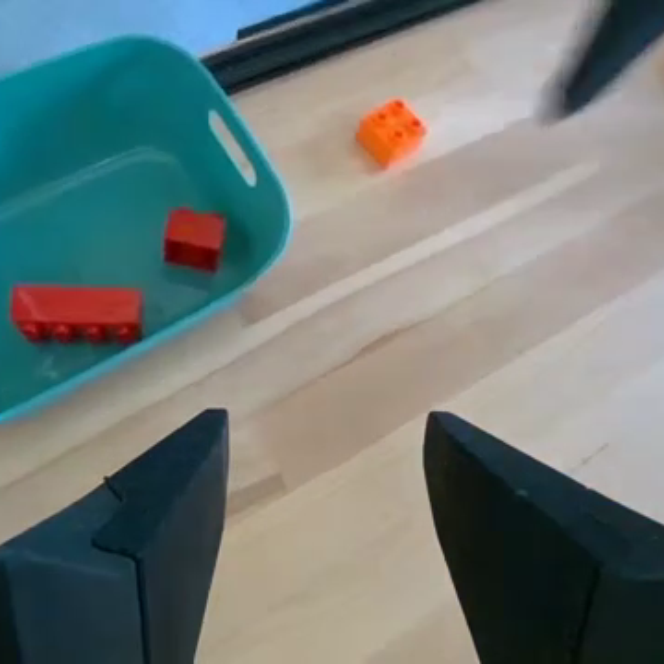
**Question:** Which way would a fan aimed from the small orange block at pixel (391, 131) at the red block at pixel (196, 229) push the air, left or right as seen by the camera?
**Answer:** left

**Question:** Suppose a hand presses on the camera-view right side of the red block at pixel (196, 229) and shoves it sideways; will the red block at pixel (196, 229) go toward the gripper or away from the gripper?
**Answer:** away from the gripper

